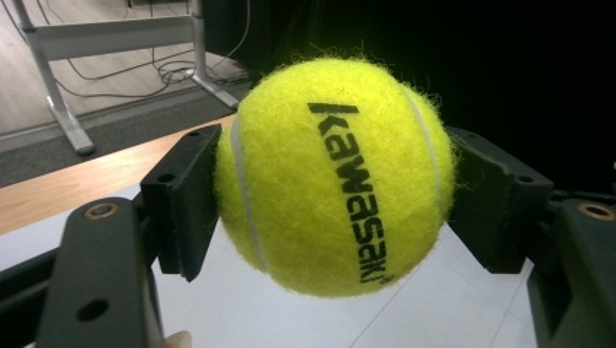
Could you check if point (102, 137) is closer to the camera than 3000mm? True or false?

True

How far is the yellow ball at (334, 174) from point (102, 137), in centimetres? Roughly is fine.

174

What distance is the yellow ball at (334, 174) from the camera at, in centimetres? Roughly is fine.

8

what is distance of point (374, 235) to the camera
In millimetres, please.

79

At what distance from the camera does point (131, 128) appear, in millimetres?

1587

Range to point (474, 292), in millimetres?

344

